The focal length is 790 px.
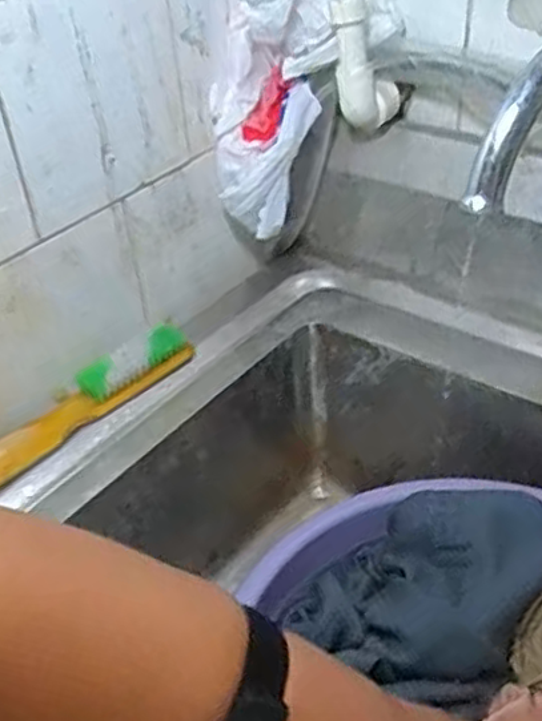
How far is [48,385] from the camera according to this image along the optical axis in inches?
22.52

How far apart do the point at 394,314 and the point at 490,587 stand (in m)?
0.252

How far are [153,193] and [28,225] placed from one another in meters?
0.115

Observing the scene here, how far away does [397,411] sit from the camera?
0.679 meters

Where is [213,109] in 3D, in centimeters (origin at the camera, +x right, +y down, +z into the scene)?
(-4.4, -19.5, 62.4)

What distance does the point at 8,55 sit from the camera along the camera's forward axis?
48.0cm

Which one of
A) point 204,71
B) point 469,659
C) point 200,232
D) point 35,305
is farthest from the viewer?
point 200,232

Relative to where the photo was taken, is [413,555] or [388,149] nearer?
[413,555]

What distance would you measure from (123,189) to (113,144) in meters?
0.033

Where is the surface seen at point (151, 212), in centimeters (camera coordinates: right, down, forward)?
(-9.2, -11.4, 61.4)

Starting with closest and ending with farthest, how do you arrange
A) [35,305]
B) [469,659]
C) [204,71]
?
[469,659]
[35,305]
[204,71]

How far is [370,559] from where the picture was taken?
1.877 feet

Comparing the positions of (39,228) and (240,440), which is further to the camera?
(240,440)

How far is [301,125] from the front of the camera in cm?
61.6

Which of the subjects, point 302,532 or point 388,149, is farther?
point 388,149

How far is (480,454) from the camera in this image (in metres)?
0.627

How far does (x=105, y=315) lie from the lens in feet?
1.946

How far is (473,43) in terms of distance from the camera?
589mm

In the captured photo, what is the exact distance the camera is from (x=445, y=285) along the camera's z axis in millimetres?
661

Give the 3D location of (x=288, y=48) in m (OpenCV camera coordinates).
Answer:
(0.013, -0.238, 0.614)

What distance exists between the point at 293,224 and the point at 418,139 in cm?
14.0

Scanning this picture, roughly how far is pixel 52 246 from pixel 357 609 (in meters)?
0.323

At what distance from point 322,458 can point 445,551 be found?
0.232 meters
